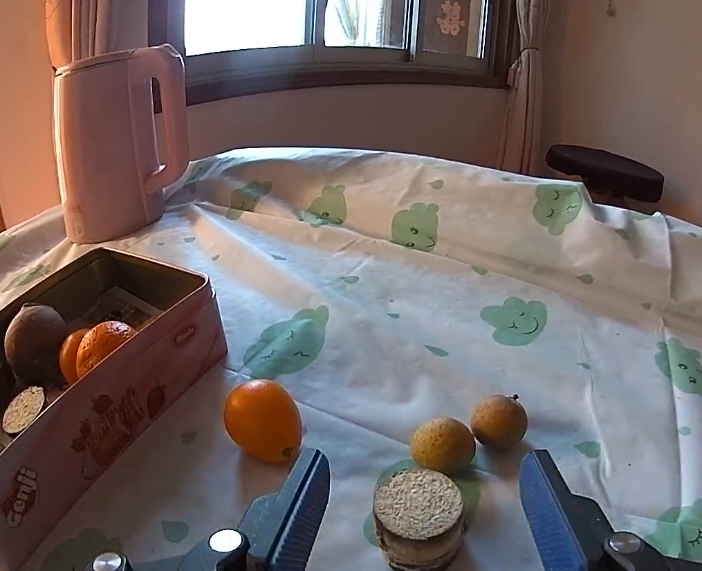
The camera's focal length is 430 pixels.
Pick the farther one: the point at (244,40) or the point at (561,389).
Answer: Of the point at (244,40) and the point at (561,389), the one sitting further away is the point at (244,40).
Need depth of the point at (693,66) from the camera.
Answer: The point at (693,66) is at a depth of 1.44 metres.
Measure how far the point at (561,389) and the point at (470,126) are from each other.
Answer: The actual distance between the point at (561,389) and the point at (470,126) is close to 2.03 metres.
